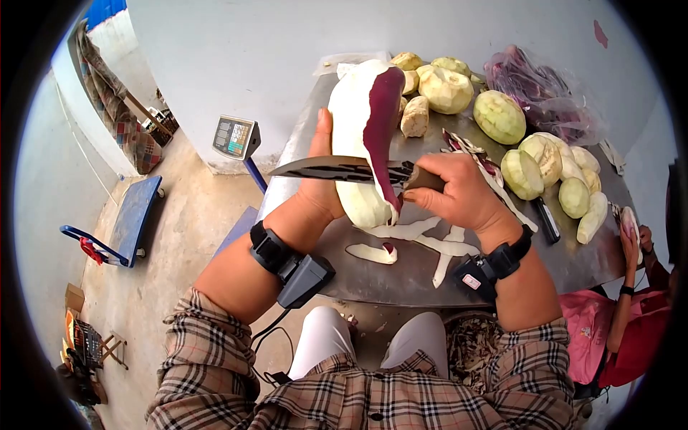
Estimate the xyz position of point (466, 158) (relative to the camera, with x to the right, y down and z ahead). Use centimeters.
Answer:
(12.3, -5.8, 19.9)

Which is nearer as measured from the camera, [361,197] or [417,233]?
[361,197]

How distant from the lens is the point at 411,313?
3.156 feet

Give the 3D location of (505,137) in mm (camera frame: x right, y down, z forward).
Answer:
(350, -171, 375)

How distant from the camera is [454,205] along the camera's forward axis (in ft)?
0.668

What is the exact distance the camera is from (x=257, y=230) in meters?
0.231

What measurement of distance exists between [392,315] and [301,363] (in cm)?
60.3

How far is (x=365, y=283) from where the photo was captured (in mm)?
271

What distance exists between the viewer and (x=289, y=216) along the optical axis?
0.231m

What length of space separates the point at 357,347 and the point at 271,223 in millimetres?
882

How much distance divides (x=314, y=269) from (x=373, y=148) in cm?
13.4

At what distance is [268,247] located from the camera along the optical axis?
0.710 feet

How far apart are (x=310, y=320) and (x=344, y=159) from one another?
0.525 metres

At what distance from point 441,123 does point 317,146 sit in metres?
0.358

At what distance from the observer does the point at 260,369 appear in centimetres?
83.1

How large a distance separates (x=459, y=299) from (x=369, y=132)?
9.40 inches

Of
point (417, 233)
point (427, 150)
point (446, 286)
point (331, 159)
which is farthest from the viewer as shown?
point (427, 150)

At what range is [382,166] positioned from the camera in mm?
206

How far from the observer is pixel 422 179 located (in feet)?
0.715

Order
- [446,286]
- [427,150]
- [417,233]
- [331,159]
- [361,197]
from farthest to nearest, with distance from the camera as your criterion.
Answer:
[427,150] → [417,233] → [446,286] → [361,197] → [331,159]

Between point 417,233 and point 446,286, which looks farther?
point 417,233

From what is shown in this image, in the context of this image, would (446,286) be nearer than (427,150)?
Yes

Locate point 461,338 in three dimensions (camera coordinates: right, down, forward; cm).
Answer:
(49.6, 54.4, 75.4)
